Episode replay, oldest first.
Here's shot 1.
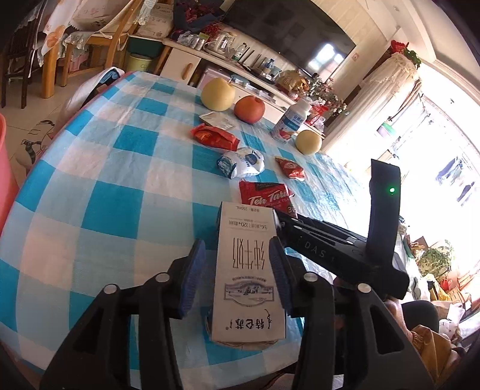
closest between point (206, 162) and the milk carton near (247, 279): the milk carton near (247, 279)
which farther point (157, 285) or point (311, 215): point (311, 215)
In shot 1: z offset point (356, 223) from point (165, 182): 9.7 in
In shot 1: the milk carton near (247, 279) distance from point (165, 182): 5.4 in
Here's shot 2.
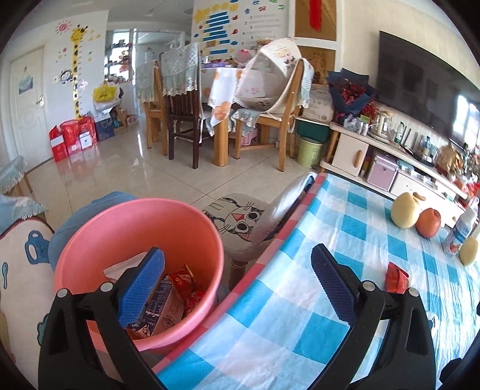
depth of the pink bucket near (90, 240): 7.8 in
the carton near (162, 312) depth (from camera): 8.9 in
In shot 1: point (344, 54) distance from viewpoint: 49.0 in
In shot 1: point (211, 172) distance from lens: 10.0 in
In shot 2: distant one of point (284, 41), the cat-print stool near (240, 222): point (284, 41)
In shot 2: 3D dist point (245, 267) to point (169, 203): 13.7 in
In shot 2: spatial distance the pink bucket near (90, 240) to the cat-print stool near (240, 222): 17.0 in
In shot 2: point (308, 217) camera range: 12.0 in
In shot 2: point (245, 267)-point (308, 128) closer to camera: point (245, 267)
